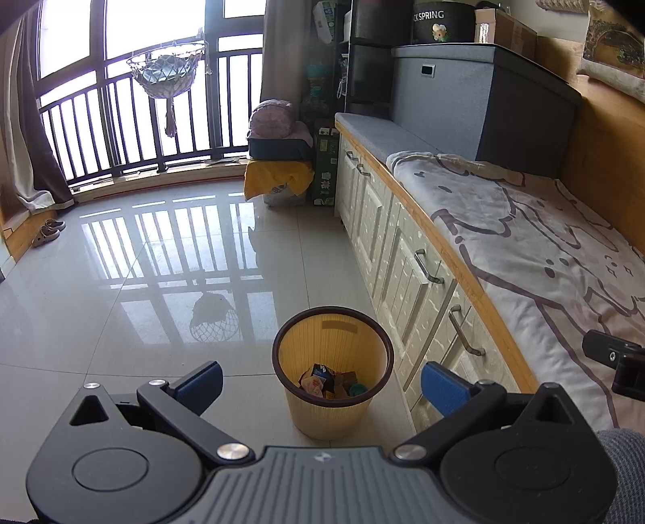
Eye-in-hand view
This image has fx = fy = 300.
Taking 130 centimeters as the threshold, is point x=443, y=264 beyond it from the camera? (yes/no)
No
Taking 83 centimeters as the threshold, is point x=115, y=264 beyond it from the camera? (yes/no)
Yes
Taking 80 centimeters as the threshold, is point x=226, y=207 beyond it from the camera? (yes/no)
Yes
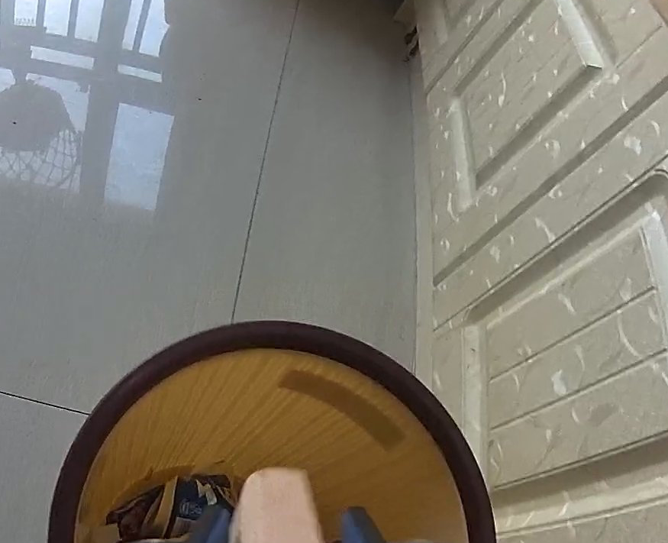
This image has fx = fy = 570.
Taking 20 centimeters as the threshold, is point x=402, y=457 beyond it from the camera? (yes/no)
Yes
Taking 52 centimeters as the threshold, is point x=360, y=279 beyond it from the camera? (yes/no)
Yes
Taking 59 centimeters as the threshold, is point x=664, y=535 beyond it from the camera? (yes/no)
No
